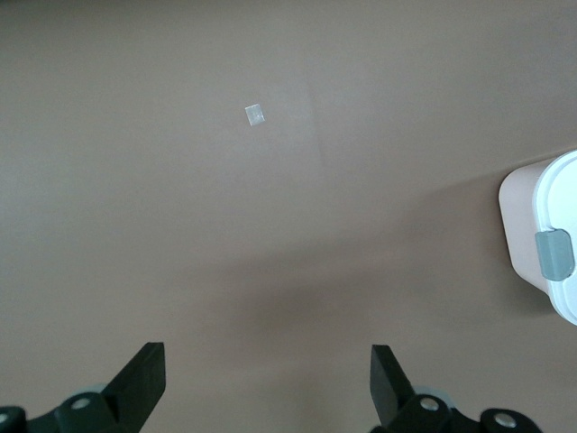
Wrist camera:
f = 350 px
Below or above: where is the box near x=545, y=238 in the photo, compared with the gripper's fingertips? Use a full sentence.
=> The box near x=545, y=238 appears above the gripper's fingertips in the photo.
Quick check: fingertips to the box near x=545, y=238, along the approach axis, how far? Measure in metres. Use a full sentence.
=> Only counting the approach direction, the box near x=545, y=238 is forward of the fingertip plane by 0.27 metres.
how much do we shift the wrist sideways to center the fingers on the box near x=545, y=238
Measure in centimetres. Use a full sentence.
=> I need to move sideways to line up with the box near x=545, y=238, and the move is 33 centimetres right.
